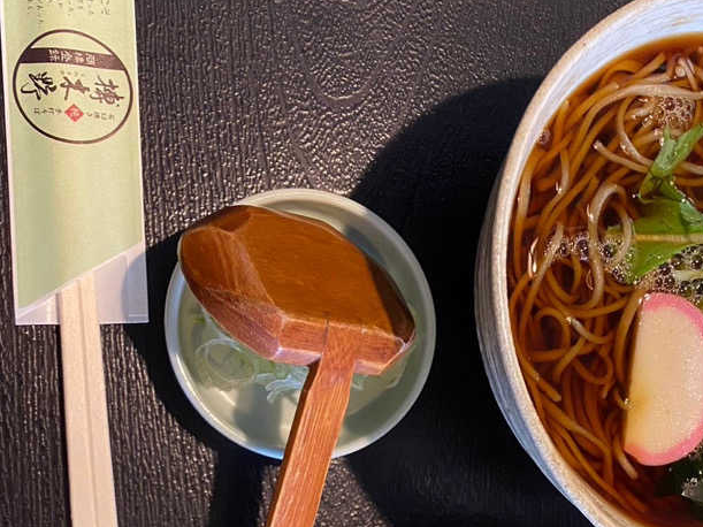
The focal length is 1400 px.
(1) Distance, the pair of chopsticks near (88,436) to the small white dish near (365,401)? Round it.
Solution: It's about 0.08 metres.
(2) Distance, point (384,121) to point (352,132)? Round it.
Solution: It's about 0.01 metres.
(3) Distance, point (139,14) to point (412,76)? Round it.
Solution: It's about 0.09 metres.
